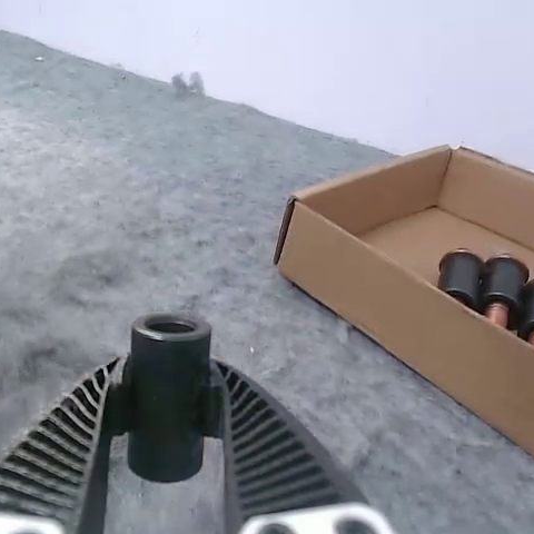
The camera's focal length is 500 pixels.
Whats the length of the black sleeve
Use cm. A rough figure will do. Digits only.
4
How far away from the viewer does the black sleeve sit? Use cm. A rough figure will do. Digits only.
11
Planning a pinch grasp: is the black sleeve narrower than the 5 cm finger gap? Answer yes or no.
Yes
